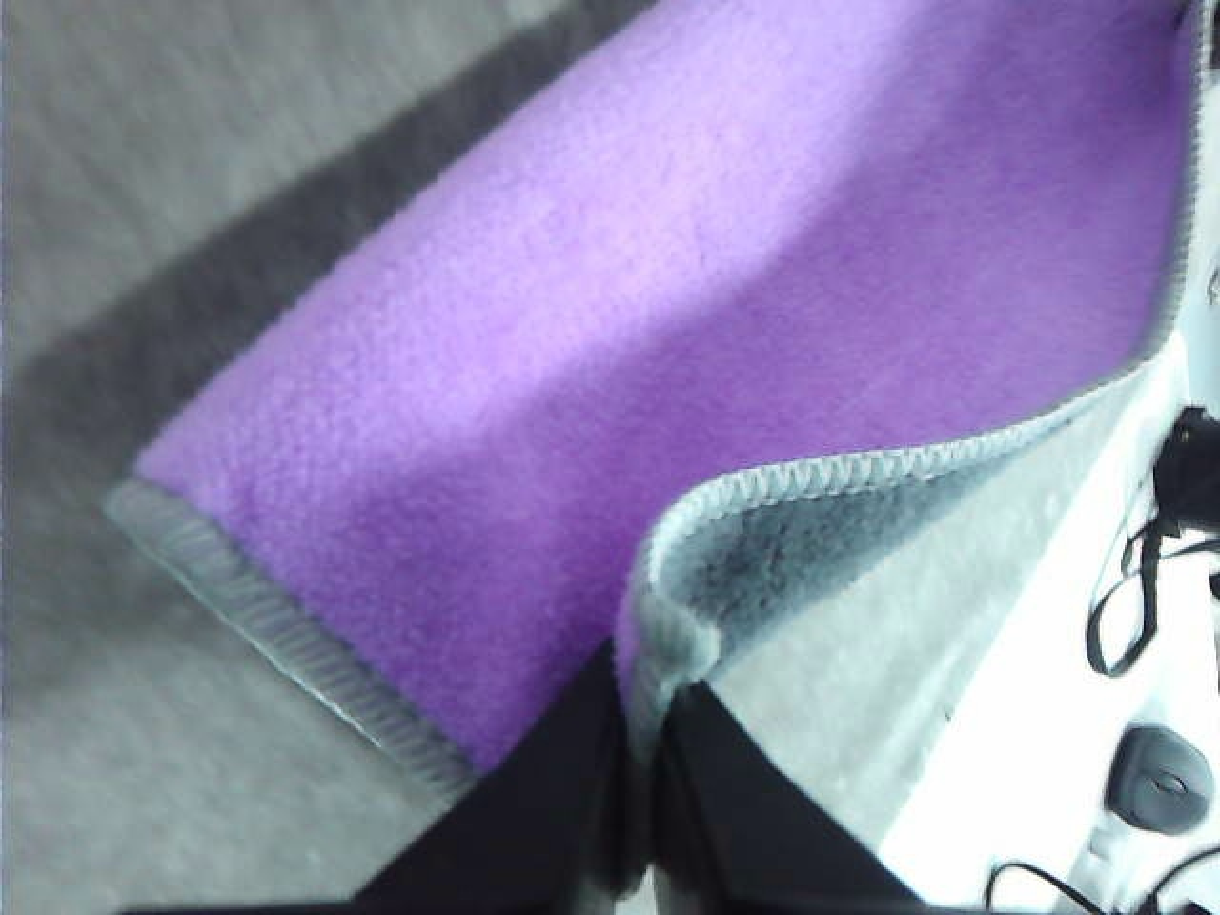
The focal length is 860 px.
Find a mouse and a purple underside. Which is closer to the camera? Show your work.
Mouse: pixel (1163, 786), depth ≈ 48.4 cm
Purple underside: pixel (782, 229), depth ≈ 18.2 cm
Comparison: 18.2 < 48.4
Closer to the camera: purple underside
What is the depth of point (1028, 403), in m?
0.192
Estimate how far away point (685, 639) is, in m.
0.094
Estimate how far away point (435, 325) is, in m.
0.135
